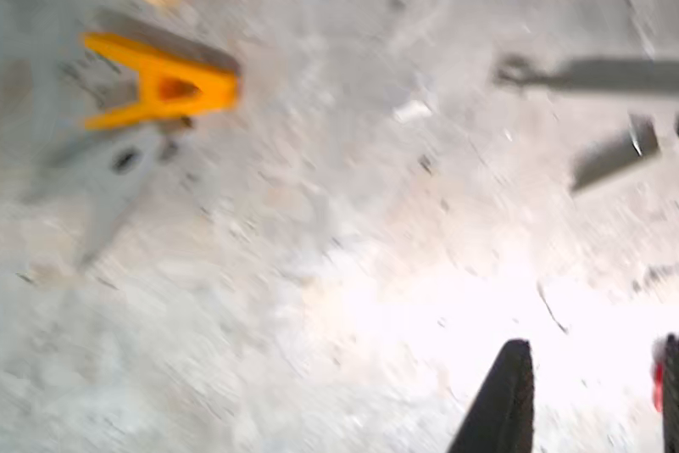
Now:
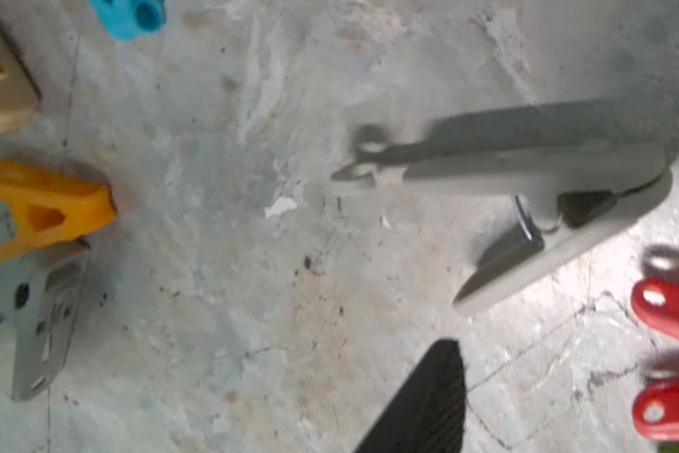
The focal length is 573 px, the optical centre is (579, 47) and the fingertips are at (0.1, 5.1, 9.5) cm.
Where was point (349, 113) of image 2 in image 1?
[500, 42]
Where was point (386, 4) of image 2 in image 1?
out of view
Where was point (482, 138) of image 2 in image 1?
[607, 76]
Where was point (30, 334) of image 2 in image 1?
[120, 200]
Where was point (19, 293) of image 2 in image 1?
[122, 158]
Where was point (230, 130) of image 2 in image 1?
[383, 40]
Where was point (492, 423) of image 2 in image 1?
[560, 310]
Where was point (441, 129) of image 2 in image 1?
[575, 65]
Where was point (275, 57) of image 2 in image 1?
out of view
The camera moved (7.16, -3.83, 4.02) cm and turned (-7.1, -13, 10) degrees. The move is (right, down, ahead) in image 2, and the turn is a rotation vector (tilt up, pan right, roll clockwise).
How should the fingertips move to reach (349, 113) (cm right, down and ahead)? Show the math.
Same point in image 1: (500, 42)
Lens distortion: small
With the camera's turn undone = (500, 42) rotated by (7.1, 13, -10) degrees = (624, -27)
Parallax in x = 624 - 349 = 275 px
Pixels from centre = 624 - 579 = 45 px
Depth = (focal length * move right - pixels from centre * move ahead) / parallax = (573 * 7.16 - 45 * 4.02) / 275 = (4102.68 - 180.9) / 275 = 3921.78 / 275 = 14.3 cm
Right of the camera ≈ -5.8 cm
Down from the camera ≈ 1.5 cm
From the fingertips = (right, down, depth) - fingertips = (-5.8, 1.5, 14.3) - (0.1, 5.1, 9.5) = (-5.9, -3.6, 4.8) cm
Between the fingers? no
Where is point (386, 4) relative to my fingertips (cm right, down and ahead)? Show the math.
Same point in image 1: out of view, so can't triangulate
Depth ≈ 13.3 cm
Right of the camera = (x - centre x) * depth / focal length = (386 - 579) * 13.3 / 573 = -4.5 cm
Down from the camera = (y - centre y) * depth / focal length = (4 - 47) * 13.3 / 573 = -1.0 cm
From the fingertips = (right, down, depth) - fingertips = (-4.5, -1.0, 13.3) - (0.1, 5.1, 9.5) = (-4.6, -6.1, 3.8) cm
Between the fingers? no
